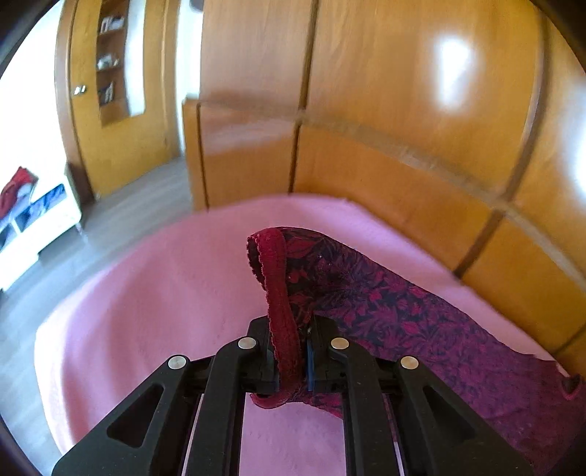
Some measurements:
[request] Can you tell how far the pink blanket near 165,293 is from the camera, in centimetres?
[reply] Around 22.0 cm
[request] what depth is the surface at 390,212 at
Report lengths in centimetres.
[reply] Around 33.0 cm
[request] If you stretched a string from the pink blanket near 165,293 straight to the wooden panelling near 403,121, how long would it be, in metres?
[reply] Around 0.372 m
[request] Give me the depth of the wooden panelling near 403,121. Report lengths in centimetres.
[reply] Around 25.1 cm
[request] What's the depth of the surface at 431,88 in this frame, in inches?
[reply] Around 7.8 in
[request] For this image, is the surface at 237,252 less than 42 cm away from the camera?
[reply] Yes
